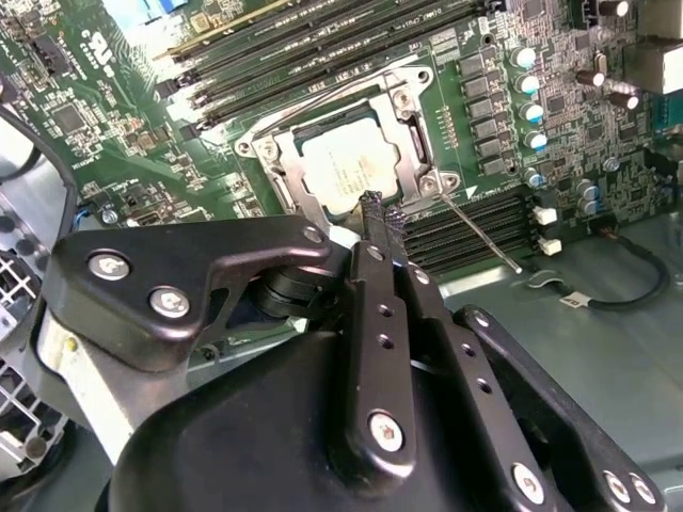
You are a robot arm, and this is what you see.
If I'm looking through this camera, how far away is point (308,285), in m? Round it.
0.11m
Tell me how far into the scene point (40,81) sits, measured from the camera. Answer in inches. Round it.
8in
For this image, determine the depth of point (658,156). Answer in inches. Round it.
8in
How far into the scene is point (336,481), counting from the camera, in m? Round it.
0.06m
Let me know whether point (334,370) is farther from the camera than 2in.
yes
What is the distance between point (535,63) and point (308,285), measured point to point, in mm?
162mm
